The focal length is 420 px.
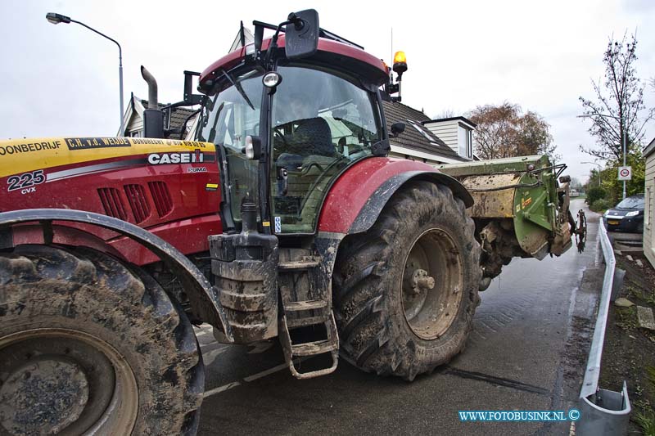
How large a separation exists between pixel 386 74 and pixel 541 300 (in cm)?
404

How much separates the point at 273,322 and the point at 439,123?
704 inches

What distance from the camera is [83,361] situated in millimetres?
1974

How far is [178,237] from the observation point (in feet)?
8.70

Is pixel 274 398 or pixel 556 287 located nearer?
pixel 274 398

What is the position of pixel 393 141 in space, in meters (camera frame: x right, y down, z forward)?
(1.93, -2.25, 12.37)

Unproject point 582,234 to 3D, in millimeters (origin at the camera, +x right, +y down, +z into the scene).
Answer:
(3943, 253, 6539)

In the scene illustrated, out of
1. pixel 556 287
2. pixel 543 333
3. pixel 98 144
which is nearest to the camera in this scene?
pixel 98 144

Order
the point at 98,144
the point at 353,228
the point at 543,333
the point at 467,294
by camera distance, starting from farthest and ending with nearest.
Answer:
the point at 543,333 → the point at 467,294 → the point at 353,228 → the point at 98,144

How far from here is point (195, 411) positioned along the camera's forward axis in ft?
7.09

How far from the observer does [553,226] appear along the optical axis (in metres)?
5.66

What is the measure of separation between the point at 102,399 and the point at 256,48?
7.49ft

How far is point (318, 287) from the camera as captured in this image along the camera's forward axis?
288cm

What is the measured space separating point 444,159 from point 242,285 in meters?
14.3

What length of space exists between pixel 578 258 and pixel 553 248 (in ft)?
14.4

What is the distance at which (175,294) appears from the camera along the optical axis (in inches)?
105

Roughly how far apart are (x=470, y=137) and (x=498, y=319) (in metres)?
16.5

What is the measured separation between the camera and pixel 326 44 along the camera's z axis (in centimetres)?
313

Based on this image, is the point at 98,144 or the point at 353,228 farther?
the point at 353,228

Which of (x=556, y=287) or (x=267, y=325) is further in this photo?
(x=556, y=287)

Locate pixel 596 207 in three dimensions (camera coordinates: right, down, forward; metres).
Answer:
(20.25, -0.80, 31.84)

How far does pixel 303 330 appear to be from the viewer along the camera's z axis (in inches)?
129

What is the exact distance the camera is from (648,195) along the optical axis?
10453 millimetres
